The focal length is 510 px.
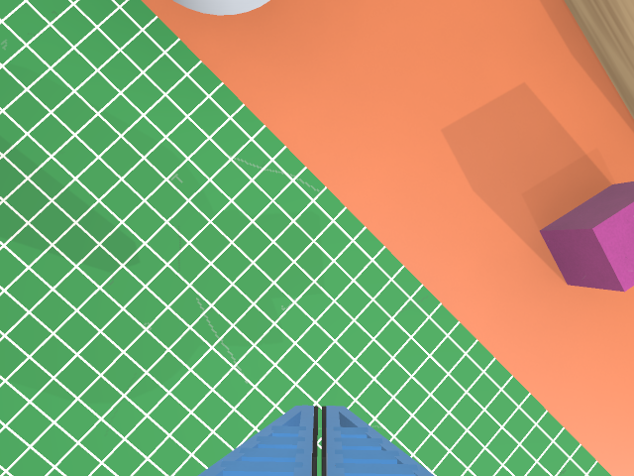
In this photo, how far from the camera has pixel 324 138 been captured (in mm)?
179

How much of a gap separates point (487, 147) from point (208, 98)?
103 millimetres

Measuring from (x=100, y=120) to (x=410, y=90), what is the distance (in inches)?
4.24

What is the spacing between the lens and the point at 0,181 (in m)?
0.160

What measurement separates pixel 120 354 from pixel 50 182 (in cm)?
6.0

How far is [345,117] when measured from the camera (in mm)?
180

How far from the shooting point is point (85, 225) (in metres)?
0.164

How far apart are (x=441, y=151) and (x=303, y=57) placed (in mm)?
60

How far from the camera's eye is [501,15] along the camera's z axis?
191 millimetres

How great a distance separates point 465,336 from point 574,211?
2.51 inches

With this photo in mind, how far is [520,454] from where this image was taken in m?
0.190

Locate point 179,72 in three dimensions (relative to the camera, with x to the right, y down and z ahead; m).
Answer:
(-0.046, -0.055, 0.170)

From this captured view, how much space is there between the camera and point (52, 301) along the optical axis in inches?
6.37

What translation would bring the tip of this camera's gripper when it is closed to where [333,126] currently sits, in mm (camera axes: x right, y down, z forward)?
(5, -89, 39)

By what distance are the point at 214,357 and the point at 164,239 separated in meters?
0.043

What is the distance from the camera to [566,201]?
0.195 metres

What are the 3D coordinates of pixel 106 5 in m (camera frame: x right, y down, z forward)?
(-0.069, -0.076, 0.166)

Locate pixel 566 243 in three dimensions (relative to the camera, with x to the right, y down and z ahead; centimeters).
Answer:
(9.0, 0.2, 18.2)

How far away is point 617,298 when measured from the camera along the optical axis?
0.199m
